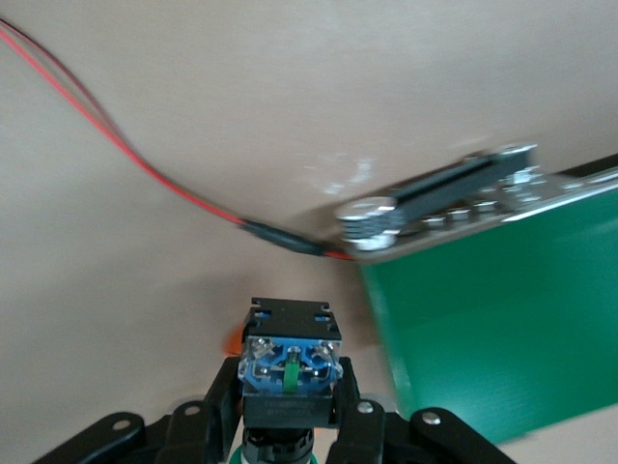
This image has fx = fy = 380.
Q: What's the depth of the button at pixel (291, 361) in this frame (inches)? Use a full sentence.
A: Looking through the camera, the button at pixel (291, 361) is about 5.0 in away.
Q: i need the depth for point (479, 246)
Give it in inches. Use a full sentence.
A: Relative to the camera, point (479, 246) sits at a depth of 7.7 in.
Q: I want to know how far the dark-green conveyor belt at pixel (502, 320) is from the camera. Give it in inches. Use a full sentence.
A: The distance from the camera to the dark-green conveyor belt at pixel (502, 320) comes out to 8.3 in.
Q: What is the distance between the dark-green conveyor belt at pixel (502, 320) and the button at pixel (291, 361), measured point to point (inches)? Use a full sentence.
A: The distance separating the dark-green conveyor belt at pixel (502, 320) and the button at pixel (291, 361) is roughly 5.6 in.
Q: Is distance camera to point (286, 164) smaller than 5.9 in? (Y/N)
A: N
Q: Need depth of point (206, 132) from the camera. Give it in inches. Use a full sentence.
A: Seen from the camera, point (206, 132) lies at a depth of 8.9 in.
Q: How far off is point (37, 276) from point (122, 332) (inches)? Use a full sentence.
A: Point (37, 276) lies at a distance from point (122, 332) of about 2.5 in.
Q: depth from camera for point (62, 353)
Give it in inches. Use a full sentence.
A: In this image, the depth of point (62, 353) is roughly 10.2 in.
